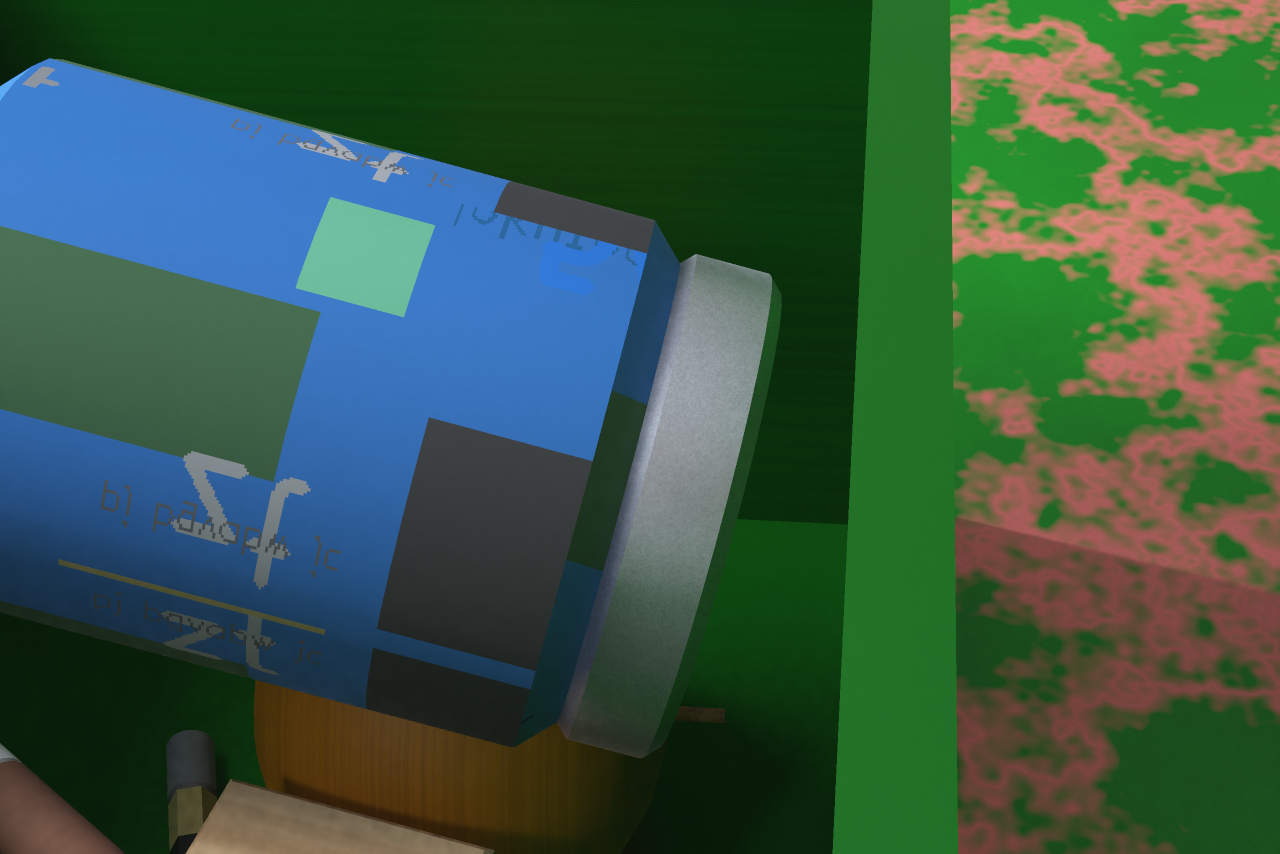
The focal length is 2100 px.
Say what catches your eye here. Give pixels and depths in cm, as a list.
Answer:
- jar (362, 415): 26.5 cm

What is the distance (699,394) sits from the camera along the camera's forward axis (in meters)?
0.272

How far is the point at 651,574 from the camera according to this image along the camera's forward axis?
270 millimetres

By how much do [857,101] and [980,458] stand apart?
4.60 inches

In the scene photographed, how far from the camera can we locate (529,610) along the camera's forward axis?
10.58 inches

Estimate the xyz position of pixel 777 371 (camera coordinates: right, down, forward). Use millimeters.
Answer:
(28, -11, 430)

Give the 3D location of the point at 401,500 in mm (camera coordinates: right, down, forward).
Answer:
(-30, 9, 265)

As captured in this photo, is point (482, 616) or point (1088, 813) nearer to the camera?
point (482, 616)

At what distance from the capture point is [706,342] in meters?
0.277

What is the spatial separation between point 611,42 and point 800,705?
0.135 m

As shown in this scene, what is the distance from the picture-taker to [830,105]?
1.272 ft

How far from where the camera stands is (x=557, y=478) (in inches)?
10.44

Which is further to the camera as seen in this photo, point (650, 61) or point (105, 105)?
point (650, 61)

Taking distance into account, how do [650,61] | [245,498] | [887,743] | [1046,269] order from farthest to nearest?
[1046,269] > [650,61] > [245,498] > [887,743]

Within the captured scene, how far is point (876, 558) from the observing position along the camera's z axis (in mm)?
208

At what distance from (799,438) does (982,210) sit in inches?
5.34

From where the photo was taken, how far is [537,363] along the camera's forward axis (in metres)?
0.268

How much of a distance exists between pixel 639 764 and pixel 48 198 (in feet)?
0.458
